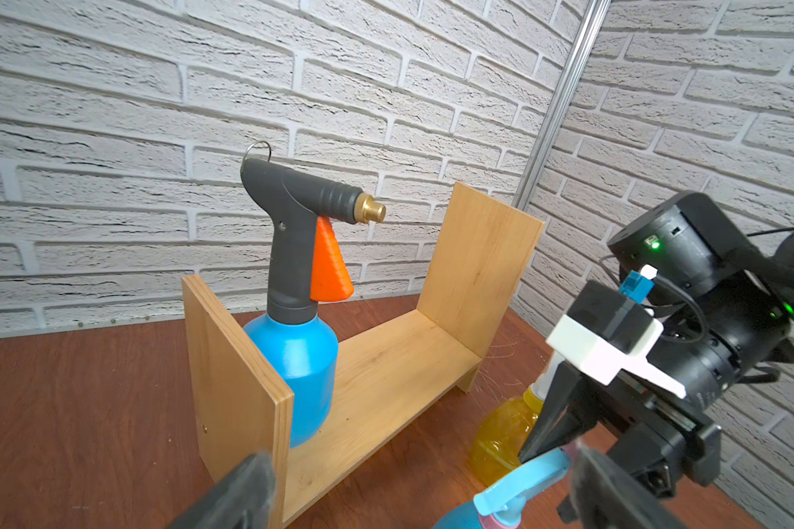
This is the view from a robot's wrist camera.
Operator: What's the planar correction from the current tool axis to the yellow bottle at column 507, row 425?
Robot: right: 4 in and down: 10 in
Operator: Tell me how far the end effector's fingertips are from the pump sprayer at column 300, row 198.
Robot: about 8 in
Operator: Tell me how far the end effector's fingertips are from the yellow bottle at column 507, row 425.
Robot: about 14 in
